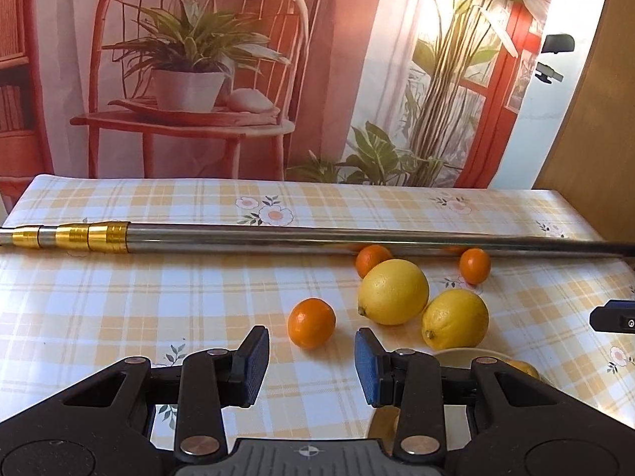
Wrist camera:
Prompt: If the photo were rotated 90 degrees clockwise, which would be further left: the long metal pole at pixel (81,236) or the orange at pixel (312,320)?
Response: the orange

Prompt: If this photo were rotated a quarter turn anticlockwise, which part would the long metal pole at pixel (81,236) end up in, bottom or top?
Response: bottom

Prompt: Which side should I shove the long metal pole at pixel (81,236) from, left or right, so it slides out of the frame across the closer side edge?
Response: right

